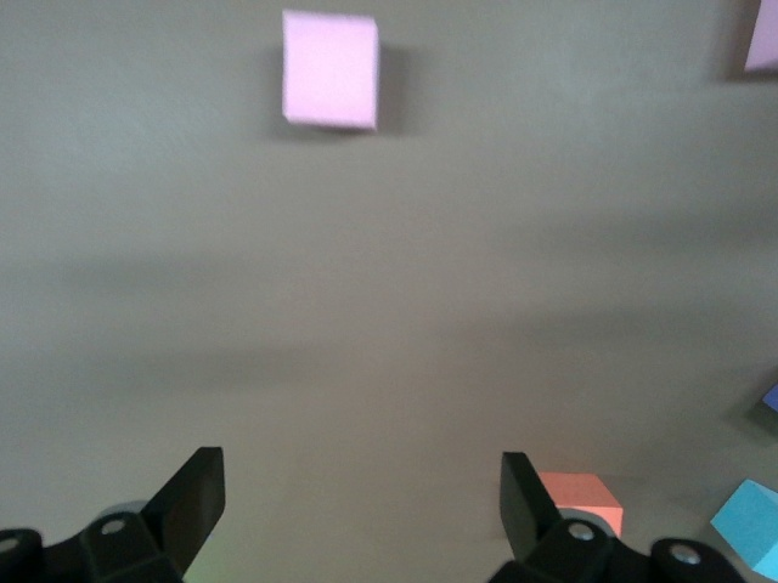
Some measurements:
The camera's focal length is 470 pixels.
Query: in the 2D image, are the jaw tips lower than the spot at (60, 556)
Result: No.
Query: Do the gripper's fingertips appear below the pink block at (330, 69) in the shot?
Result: Yes.
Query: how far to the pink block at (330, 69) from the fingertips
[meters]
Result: I estimate 0.254m.
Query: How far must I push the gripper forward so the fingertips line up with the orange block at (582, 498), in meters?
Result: The orange block at (582, 498): 0.241m.
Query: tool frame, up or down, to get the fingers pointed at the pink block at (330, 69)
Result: It's up.
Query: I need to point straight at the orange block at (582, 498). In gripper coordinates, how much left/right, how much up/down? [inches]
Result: Move 7.0in to the right and 5.5in down.
